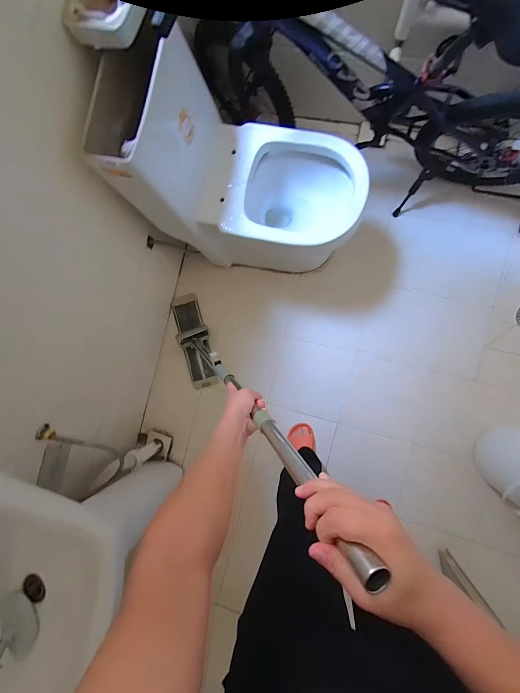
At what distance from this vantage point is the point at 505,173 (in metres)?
0.954

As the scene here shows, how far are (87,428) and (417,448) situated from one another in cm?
124.4

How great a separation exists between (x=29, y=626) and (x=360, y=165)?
4.519 ft

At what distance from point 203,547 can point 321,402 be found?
3.122 ft

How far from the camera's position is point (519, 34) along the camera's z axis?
547mm

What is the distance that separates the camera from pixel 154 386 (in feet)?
4.328

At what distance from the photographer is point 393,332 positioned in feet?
3.916

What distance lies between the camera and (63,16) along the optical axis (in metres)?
0.596

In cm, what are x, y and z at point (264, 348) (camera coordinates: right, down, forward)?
(1.8, 1.0, 127.3)

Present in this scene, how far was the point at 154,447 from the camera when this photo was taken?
1.247 metres

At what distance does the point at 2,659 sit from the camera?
0.594 meters

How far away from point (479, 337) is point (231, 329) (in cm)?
102.0

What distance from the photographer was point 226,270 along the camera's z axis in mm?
1257

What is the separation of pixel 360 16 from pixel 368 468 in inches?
64.61

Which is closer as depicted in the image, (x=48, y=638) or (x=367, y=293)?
(x=48, y=638)

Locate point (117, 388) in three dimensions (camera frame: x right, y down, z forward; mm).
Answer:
(-528, 156, 1072)

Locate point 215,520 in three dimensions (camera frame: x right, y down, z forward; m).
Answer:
(-0.055, 0.216, 0.359)

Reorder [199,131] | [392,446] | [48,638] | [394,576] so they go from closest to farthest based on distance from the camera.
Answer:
1. [394,576]
2. [48,638]
3. [199,131]
4. [392,446]

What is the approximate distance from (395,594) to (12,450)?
86.5 centimetres

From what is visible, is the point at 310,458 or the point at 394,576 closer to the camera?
the point at 394,576

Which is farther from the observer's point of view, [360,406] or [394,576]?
[360,406]

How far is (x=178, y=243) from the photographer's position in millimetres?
1183

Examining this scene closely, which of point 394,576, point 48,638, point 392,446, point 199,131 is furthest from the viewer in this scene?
point 392,446
